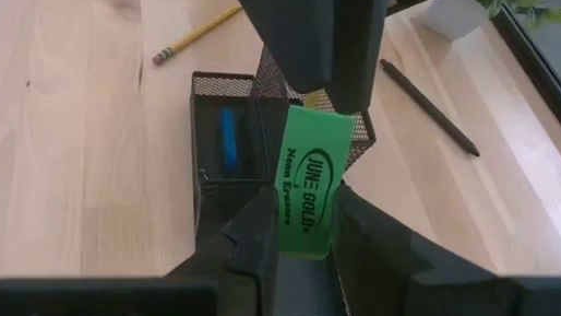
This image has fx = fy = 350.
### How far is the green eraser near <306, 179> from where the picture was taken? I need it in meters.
about 0.100 m

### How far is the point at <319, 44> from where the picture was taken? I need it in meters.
about 0.097 m

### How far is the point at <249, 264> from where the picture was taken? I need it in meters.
about 0.063 m

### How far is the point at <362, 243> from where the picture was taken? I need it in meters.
about 0.078 m

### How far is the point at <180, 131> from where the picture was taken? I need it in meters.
about 0.293 m

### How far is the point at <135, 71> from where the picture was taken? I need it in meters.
about 0.310 m

